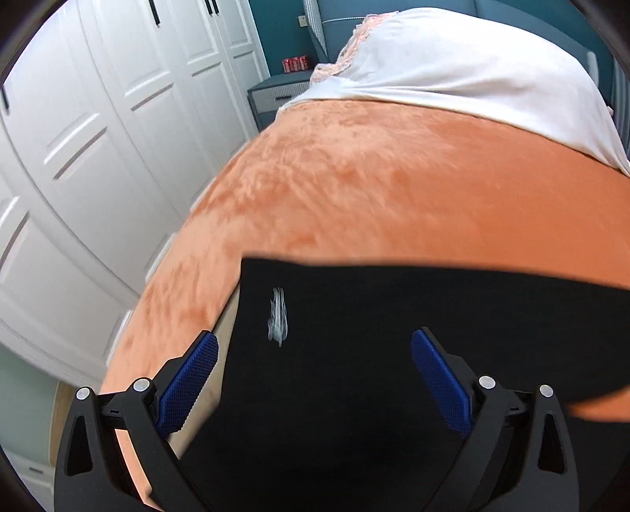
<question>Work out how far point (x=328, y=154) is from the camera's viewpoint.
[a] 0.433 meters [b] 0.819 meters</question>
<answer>a</answer>
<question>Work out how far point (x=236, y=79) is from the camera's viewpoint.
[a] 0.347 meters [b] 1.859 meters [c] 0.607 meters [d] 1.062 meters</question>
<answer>d</answer>
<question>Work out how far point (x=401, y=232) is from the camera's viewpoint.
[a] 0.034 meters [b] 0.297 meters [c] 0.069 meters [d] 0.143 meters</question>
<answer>b</answer>
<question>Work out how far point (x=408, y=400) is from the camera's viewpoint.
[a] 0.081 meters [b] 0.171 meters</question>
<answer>b</answer>
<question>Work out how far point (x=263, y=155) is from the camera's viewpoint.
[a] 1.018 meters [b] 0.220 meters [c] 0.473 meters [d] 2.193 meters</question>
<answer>c</answer>
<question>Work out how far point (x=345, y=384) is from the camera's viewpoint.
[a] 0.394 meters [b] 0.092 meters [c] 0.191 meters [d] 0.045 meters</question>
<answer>c</answer>
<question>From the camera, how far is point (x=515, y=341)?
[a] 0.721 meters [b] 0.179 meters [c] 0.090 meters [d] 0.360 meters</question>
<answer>b</answer>
